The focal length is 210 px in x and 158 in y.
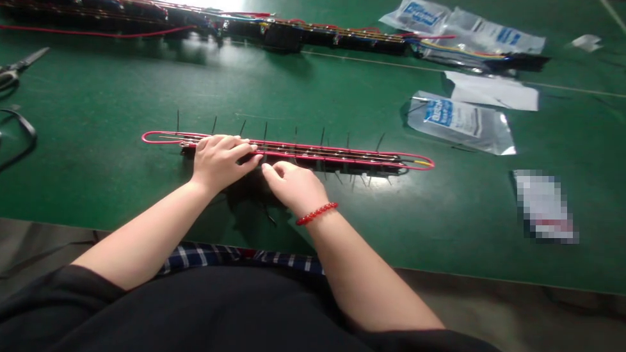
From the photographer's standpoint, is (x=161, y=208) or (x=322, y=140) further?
(x=322, y=140)

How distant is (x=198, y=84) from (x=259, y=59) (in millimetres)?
181

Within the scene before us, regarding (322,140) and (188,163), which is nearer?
(188,163)

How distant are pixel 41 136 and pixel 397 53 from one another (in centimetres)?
88.1

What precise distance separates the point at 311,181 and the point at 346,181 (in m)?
0.130

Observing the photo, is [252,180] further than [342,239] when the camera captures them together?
Yes

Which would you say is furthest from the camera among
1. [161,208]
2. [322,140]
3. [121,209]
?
[322,140]

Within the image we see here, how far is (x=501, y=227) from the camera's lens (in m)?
0.518

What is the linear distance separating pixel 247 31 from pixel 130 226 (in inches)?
25.15

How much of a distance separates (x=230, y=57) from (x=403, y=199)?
22.00 inches

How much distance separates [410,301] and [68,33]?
36.01 inches

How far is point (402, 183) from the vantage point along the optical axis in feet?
1.566

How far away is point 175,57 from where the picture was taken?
0.381 metres

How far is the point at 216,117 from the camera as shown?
36.9 centimetres

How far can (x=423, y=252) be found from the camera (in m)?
0.450

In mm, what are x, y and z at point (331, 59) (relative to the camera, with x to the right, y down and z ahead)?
(50, -398, 519)

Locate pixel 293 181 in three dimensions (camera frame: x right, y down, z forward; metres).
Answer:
(-0.029, 0.010, 0.301)

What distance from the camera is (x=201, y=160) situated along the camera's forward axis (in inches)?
11.54

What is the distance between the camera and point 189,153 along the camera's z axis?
0.326 m

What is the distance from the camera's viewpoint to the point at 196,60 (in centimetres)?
39.8

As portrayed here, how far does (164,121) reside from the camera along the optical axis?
33.3 centimetres

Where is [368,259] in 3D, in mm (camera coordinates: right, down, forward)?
(57, 125, 288)

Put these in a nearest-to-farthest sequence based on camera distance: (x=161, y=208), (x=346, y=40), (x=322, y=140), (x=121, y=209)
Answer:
(x=161, y=208), (x=121, y=209), (x=322, y=140), (x=346, y=40)
